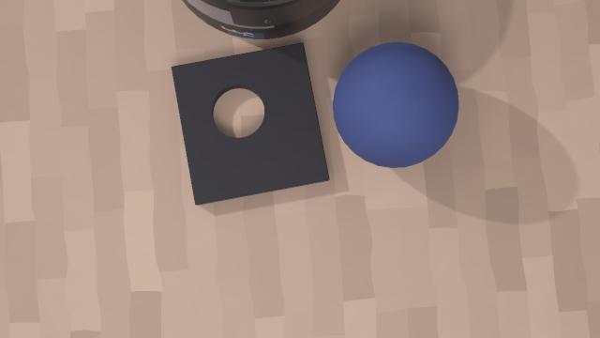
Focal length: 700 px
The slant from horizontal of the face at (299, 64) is 0°.
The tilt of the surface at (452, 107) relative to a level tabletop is 56°.
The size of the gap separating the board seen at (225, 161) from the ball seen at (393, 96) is 0.6 inches.
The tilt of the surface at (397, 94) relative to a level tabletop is 8°.
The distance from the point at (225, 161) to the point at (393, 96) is 4.4 inches.
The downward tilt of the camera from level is 85°.
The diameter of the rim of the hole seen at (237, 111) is 1.2 inches.
